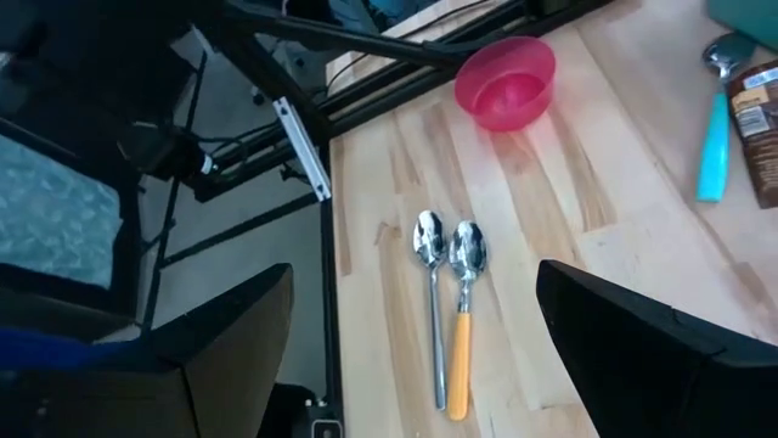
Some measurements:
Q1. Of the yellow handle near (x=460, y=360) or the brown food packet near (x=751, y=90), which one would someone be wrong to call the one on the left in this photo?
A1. the brown food packet

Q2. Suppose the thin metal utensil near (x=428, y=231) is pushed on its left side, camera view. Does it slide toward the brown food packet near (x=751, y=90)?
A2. yes

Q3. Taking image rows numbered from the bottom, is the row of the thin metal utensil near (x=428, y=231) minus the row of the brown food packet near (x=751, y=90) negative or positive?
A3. negative

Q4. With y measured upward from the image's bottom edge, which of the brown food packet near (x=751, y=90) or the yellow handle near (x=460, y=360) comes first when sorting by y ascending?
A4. the yellow handle

